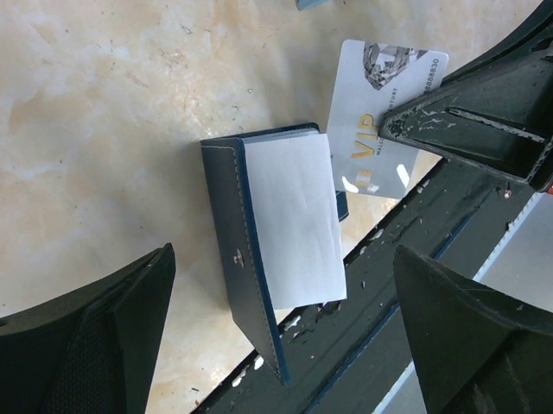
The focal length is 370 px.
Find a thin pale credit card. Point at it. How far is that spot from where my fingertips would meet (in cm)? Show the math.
Where the fingertips would meet: at (283, 255), depth ~ 14.9 cm
Thin pale credit card: at (388, 73), depth ~ 19.2 cm
Forward = object depth - fingertip depth = 19.2 - 14.9 = 4.3 cm
Right of the fingertips ~ 5.4 cm
Down from the fingertips ~ -8.8 cm
Distance = sqrt(forward**2 + right**2 + down**2) = sqrt(4.3**2 + 5.4**2 + (-8.8)**2) = 11.2 cm
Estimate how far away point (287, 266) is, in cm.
20.7
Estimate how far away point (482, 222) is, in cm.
35.5
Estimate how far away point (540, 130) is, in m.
0.18
